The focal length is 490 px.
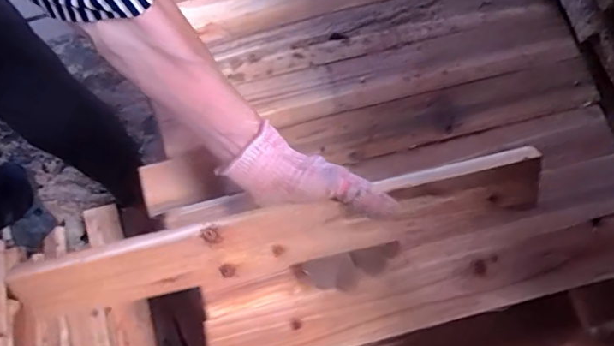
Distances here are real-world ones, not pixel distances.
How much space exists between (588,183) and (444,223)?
18.3 cm

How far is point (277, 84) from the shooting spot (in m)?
0.566

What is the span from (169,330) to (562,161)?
28.05 inches

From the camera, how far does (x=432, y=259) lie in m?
0.515

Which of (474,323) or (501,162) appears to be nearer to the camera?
(501,162)

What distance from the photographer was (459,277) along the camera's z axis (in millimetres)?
511

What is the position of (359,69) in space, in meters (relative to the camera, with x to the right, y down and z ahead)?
(0.060, -0.119, 0.567)

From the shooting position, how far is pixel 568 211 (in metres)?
0.521

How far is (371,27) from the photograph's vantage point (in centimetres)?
58.1

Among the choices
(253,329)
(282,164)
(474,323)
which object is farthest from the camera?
(474,323)

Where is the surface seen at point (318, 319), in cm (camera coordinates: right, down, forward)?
(1.1, 14.9, 50.1)

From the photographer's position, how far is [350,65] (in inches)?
22.42

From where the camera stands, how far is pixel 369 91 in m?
0.559

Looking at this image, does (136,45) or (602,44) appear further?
(602,44)

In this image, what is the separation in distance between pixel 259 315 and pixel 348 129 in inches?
8.71

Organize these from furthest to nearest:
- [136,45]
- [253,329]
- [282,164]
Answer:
1. [253,329]
2. [282,164]
3. [136,45]

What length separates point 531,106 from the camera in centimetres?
55.1

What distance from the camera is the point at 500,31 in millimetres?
579

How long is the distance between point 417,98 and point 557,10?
0.201 meters

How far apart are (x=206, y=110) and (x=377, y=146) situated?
21.1 cm

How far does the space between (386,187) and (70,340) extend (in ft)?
2.378

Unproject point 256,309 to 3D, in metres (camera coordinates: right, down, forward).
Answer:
(-0.052, 0.140, 0.505)
